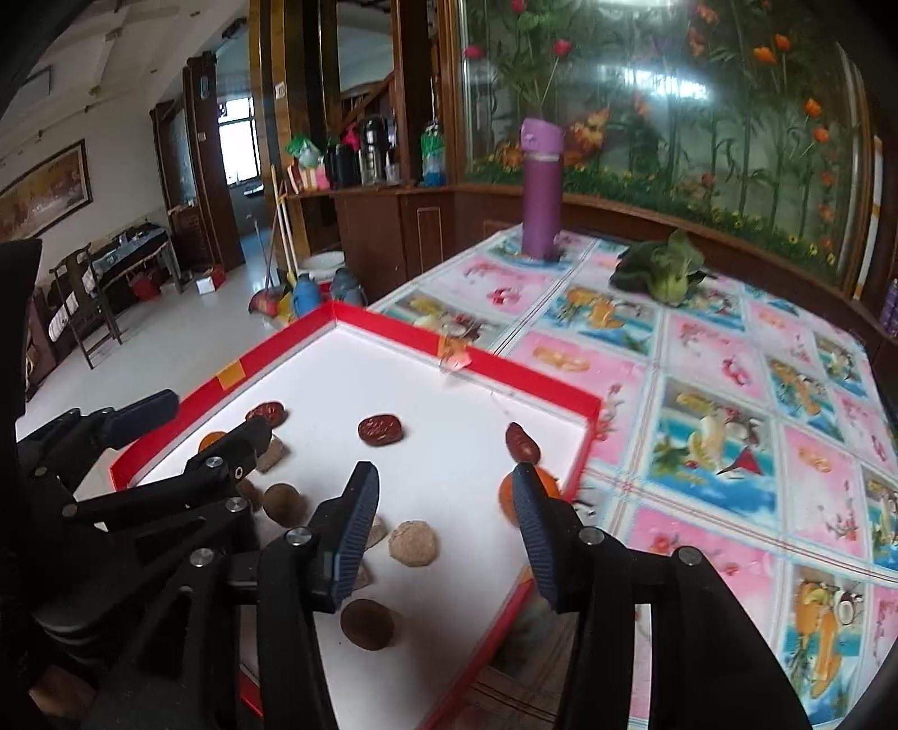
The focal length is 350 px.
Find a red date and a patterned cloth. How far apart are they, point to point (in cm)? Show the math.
Red date: pixel (381, 429), depth ~ 21.6 cm
Patterned cloth: pixel (700, 450), depth ~ 21.1 cm
Gap in the image plane ~ 23.9 cm
Depth gap = 21.6 - 21.1 = 0.5 cm
Straight-line distance = sqrt(gap in the image plane**2 + depth gap**2) = sqrt(23.9**2 + 0.5**2) = 23.9 cm
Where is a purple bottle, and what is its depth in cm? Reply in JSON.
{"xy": [540, 138], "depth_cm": 39.2}
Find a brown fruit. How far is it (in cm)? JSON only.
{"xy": [522, 447], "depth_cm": 20.9}
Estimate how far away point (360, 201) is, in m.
1.429
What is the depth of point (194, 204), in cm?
264.1
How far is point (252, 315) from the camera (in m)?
2.069
